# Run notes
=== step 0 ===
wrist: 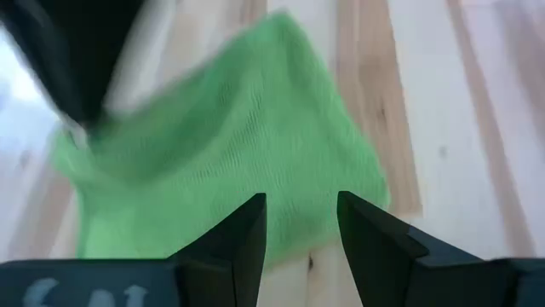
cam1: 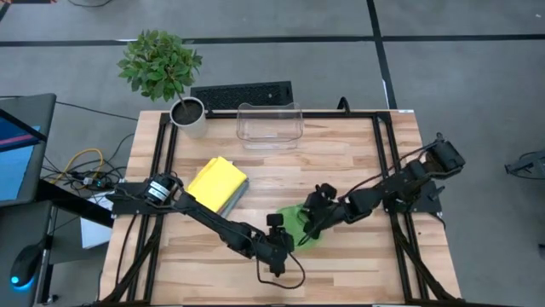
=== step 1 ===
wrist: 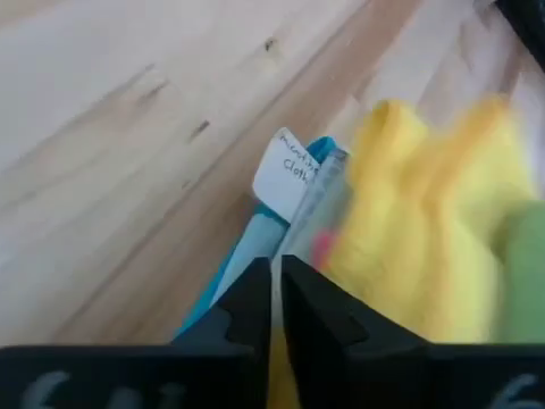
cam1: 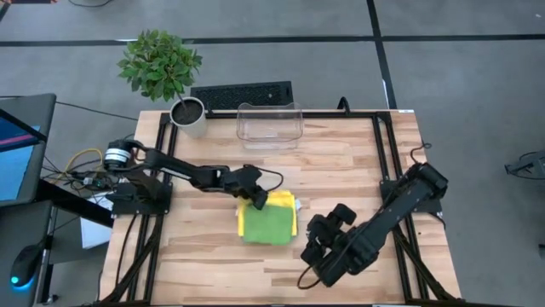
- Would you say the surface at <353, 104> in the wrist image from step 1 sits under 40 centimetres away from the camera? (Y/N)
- Y
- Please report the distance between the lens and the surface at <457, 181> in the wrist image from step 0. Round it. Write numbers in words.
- Fourteen centimetres
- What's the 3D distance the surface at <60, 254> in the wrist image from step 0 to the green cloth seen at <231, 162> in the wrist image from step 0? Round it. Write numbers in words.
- Thirteen centimetres
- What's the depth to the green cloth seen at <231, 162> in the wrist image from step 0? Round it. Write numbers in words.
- Seventeen centimetres
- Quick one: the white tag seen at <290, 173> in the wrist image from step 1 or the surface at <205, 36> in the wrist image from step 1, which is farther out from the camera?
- The surface at <205, 36> in the wrist image from step 1
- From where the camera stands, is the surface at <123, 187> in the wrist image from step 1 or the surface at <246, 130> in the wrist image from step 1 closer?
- The surface at <123, 187> in the wrist image from step 1
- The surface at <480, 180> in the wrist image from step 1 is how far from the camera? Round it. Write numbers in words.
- Fourteen centimetres
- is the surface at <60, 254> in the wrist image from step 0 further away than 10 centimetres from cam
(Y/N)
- Y
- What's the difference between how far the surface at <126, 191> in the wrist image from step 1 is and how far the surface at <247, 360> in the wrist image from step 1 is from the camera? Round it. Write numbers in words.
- Eleven centimetres
